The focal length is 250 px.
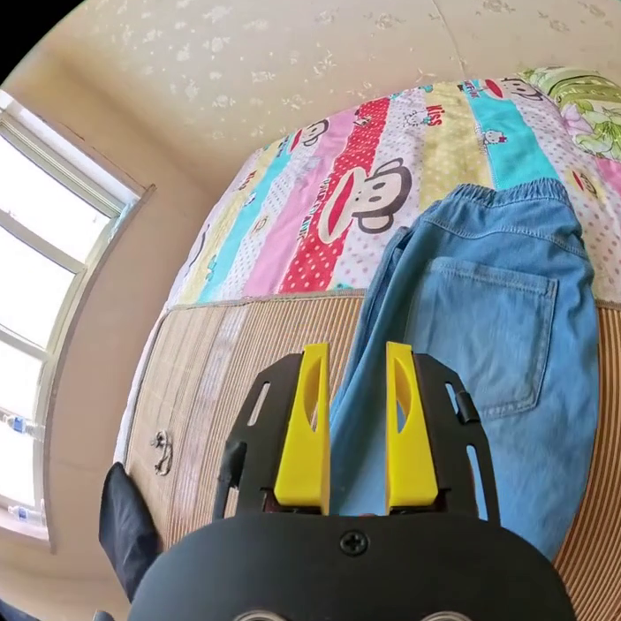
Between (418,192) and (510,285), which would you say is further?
(418,192)

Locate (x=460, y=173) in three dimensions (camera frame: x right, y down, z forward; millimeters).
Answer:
(229, -234, 325)

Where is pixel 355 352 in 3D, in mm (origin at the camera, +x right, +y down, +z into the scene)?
(47, 44, 256)

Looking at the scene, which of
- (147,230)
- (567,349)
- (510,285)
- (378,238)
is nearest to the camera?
(567,349)

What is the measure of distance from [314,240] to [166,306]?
2.068ft

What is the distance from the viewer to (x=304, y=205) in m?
0.536

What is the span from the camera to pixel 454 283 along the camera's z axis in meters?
0.227

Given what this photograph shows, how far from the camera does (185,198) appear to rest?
1286 mm

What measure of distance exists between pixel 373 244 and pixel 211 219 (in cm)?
79.5

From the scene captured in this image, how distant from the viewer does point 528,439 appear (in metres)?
0.128

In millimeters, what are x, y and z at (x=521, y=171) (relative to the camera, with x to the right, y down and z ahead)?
(312, -238, 266)

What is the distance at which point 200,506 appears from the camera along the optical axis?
1.043ft

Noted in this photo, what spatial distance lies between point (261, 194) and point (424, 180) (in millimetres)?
526

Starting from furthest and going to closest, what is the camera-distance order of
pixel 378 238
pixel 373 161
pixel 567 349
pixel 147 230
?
1. pixel 147 230
2. pixel 373 161
3. pixel 378 238
4. pixel 567 349

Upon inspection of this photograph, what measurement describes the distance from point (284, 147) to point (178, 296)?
667mm

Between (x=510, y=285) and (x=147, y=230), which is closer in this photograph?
(x=510, y=285)

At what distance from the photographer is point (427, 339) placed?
224 mm

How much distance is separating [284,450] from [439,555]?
51mm

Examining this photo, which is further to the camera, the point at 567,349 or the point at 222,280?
the point at 222,280

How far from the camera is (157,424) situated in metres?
0.513

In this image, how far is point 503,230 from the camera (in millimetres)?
209

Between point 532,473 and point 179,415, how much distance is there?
1.893 ft

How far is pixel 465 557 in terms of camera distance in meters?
0.027
